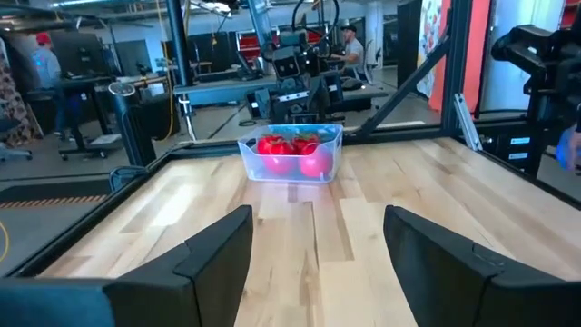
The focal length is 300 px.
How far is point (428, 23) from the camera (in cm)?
382.6
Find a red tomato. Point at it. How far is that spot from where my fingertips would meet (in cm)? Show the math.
Where the fingertips would meet: pixel (320, 218), depth ≈ 11.0 cm
Red tomato: pixel (315, 162), depth ≈ 54.2 cm
Ahead = object depth − fingertip depth = 54.2 − 11.0 = 43.2 cm
Right of the fingertips ≈ 3.1 cm
Down from the fingertips ≈ -2.8 cm
Total distance = √(ahead² + right² + down²) = √(43.2² + 3.1² + (-2.8)²) = 43.4 cm
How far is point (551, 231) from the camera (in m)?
0.365
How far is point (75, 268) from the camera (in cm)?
38.4
